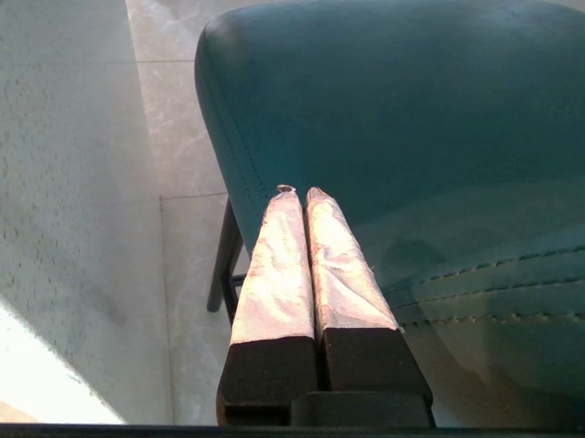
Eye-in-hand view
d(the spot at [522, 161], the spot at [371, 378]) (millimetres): 243
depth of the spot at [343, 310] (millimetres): 88
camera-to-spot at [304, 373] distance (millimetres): 76
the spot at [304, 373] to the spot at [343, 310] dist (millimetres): 18
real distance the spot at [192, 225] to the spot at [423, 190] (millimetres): 800
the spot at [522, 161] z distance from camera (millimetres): 267
